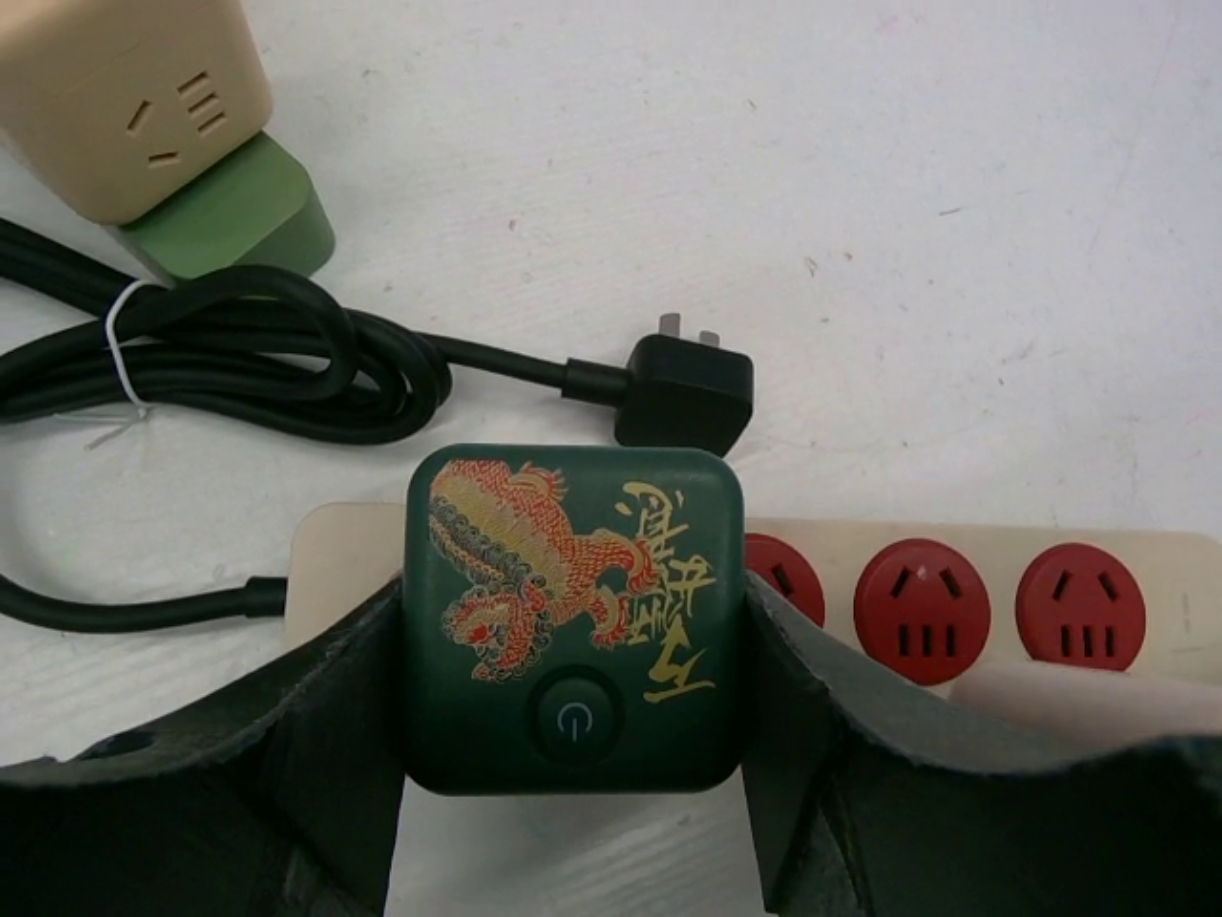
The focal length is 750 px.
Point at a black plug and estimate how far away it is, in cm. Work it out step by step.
Location: (684, 392)
Endpoints: (568, 370), (754, 391)
Apparent size = sqrt((754 - 568)^2 + (391 - 370)^2) = 187 px
Physical size: about 5.2 cm
Depth = focal length * physical size / apparent size = 750 * 5.2 / 187 = 20.9 cm
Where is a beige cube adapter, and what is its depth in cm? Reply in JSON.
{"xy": [128, 96], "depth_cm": 15.4}
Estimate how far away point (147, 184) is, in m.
0.174
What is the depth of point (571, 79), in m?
0.254
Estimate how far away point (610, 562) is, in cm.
11.9
